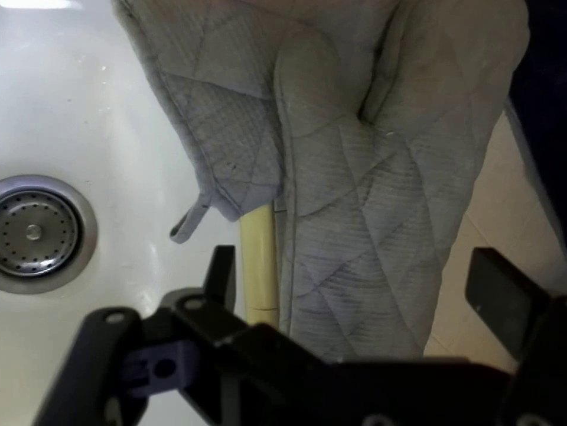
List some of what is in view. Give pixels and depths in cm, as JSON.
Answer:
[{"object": "grey mitts", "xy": [360, 225], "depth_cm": 27.3}]

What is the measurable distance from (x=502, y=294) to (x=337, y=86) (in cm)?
16.6

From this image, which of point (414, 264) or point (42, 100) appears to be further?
point (42, 100)

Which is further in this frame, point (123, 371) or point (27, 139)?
point (27, 139)

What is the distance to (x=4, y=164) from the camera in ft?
1.26

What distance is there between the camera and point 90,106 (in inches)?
15.76

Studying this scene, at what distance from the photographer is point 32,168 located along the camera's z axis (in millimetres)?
396

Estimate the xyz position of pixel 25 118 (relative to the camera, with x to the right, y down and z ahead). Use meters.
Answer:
(-0.232, -0.085, 0.383)

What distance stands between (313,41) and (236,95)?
0.198 feet

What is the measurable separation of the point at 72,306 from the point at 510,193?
0.45 meters

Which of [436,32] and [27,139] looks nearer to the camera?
[436,32]

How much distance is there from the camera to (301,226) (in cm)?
26.1

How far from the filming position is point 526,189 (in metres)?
0.45

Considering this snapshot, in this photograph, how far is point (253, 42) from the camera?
0.807 feet

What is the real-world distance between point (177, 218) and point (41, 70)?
180 mm

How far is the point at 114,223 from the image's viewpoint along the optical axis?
16.99 inches

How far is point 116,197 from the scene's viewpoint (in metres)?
0.43

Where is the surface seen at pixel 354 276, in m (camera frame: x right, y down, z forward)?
(0.047, 0.042, 0.286)
